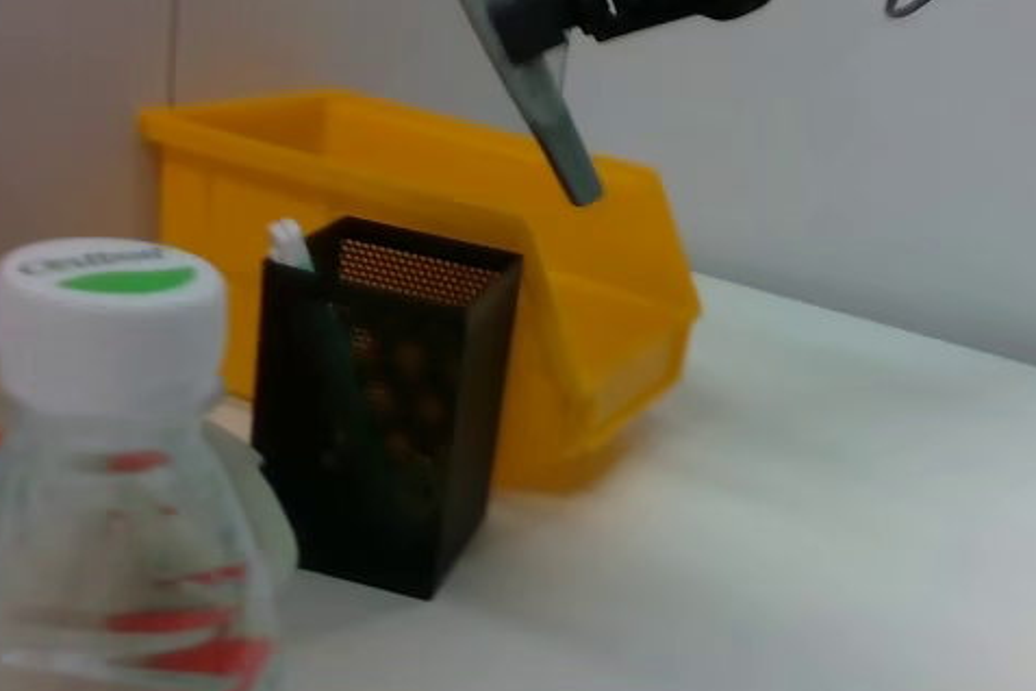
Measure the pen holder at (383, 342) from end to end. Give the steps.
True size ~ 13.0 cm
Opposite edges: (348, 578), (400, 228)
Size in pixels = sqrt((400 - 348)**2 + (578 - 228)**2) = 354 px
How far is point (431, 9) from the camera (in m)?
0.744
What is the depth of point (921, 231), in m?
0.880
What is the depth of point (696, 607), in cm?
48.4
